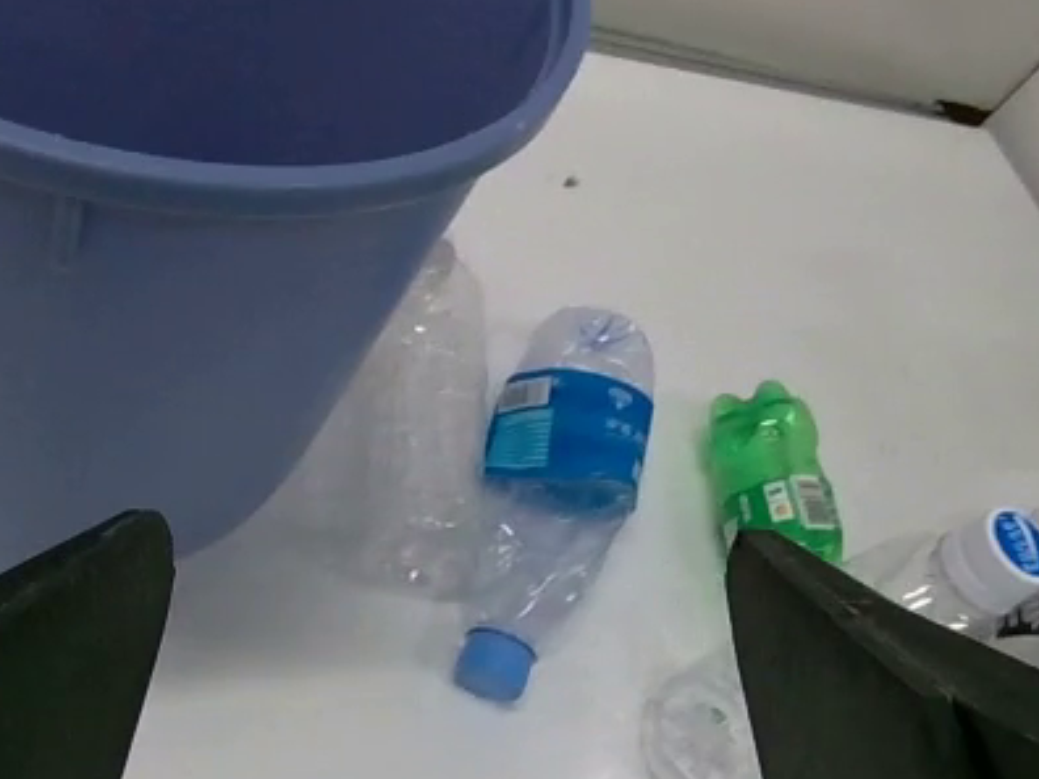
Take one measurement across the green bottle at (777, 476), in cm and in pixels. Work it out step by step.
True span: about 5.6 cm
Edges: (716, 490), (821, 466)
Span in pixels = sqrt((821 - 716)^2 + (490 - 466)^2) = 108 px
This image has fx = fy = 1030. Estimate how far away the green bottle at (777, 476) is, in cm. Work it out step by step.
Distance = focal length * true span / span in pixels = 1030 * 5.6 / 108 = 53.4 cm
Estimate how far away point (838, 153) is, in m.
0.844
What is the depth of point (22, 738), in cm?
10.3
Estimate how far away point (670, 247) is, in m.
0.689
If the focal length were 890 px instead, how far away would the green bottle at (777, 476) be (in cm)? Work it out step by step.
Distance = focal length * true span / span in pixels = 890 * 5.6 / 108 = 46.1 cm
